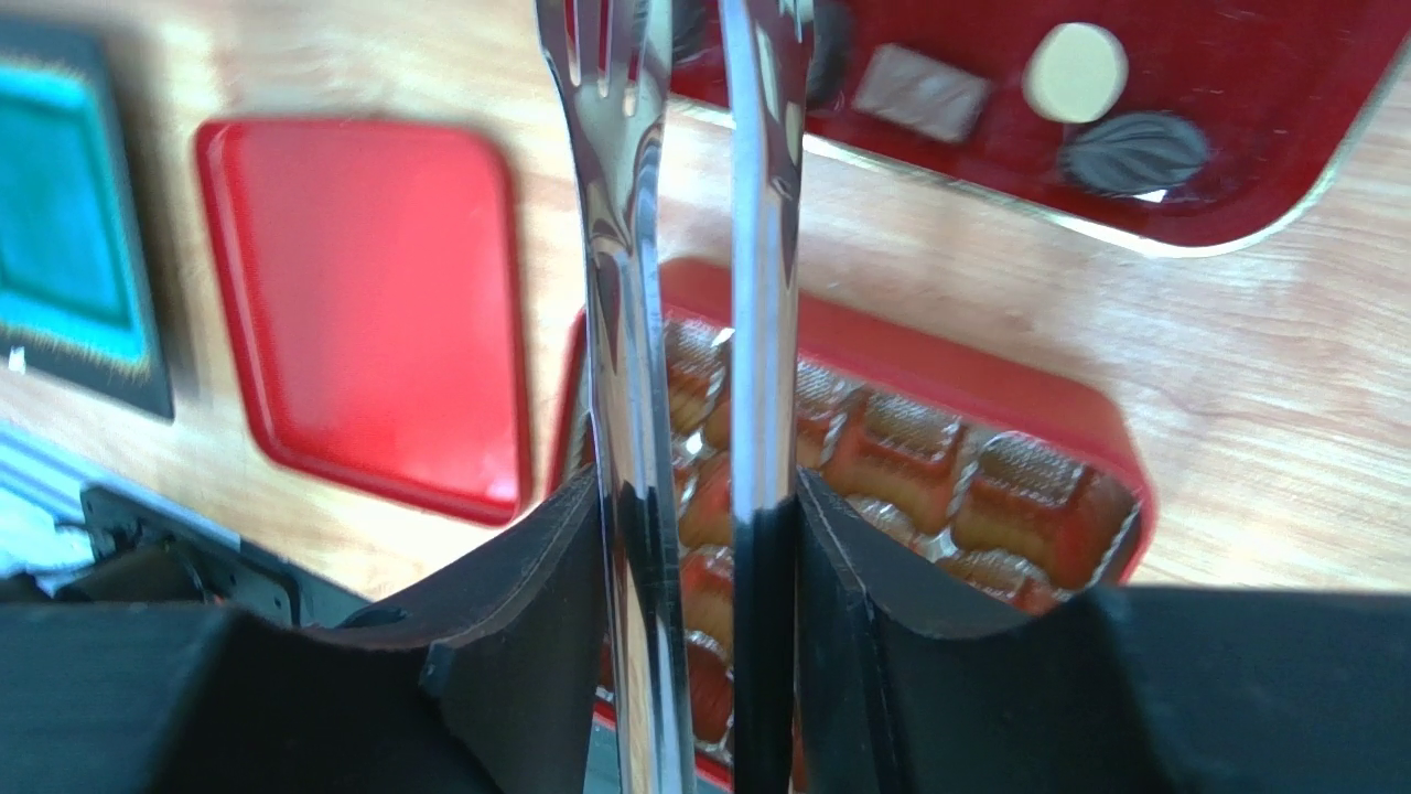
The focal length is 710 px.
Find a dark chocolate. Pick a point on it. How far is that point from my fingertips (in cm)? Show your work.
Where the fingertips would meet: pixel (693, 476), depth ≈ 14.9 cm
Dark chocolate: pixel (1133, 156), depth ≈ 19.5 cm
Ahead = object depth - fingertip depth = 19.5 - 14.9 = 4.6 cm
Right of the fingertips ≈ 12.2 cm
Down from the fingertips ≈ -8.3 cm
Straight-line distance = sqrt(ahead^2 + right^2 + down^2) = sqrt(4.6^2 + 12.2^2 + (-8.3)^2) = 15.5 cm
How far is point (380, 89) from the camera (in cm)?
30.5
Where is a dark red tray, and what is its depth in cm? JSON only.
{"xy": [1266, 67], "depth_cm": 19.1}
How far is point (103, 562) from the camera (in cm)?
45.1
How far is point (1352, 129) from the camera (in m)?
0.186
